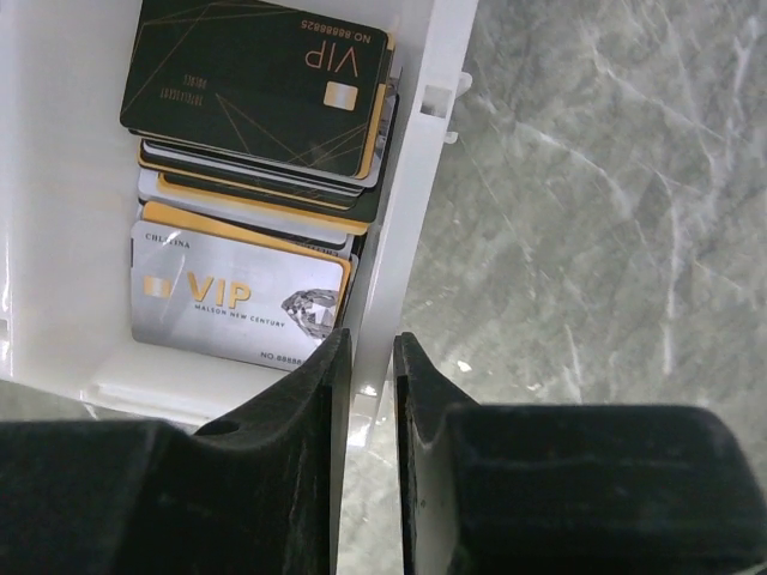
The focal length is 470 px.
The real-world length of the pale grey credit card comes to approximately 8.5 cm.
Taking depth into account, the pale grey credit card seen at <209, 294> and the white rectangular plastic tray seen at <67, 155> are 6.9 cm apart.
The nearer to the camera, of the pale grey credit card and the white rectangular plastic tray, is the white rectangular plastic tray.
